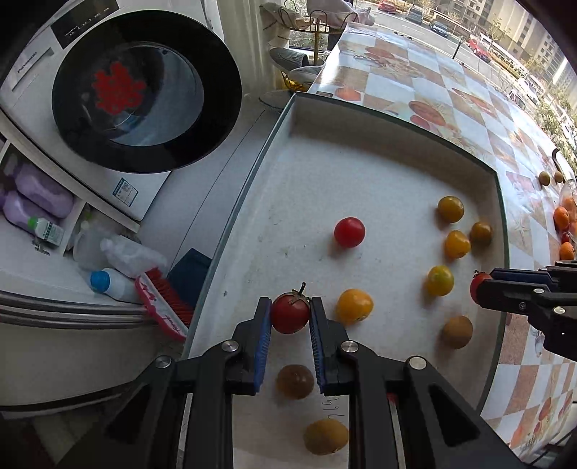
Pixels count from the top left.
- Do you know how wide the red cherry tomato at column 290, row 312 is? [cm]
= 2.0
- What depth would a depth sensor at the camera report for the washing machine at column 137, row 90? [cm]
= 27.9
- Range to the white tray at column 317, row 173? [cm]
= 16.9
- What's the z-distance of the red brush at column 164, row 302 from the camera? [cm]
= 50.2
